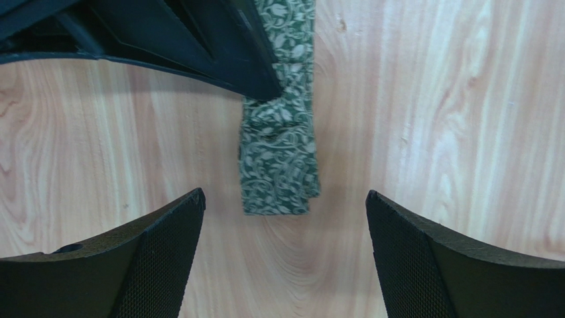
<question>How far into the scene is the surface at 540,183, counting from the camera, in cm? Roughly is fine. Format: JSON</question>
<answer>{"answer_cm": 16}</answer>
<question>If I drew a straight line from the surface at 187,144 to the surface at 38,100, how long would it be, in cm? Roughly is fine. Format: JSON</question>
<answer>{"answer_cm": 10}</answer>
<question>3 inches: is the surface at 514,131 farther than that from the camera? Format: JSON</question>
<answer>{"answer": true}</answer>
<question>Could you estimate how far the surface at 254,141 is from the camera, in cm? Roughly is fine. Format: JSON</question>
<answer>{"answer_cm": 16}</answer>
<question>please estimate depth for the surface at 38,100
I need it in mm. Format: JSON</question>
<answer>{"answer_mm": 183}</answer>
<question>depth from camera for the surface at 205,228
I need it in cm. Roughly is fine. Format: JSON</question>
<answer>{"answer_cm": 19}</answer>
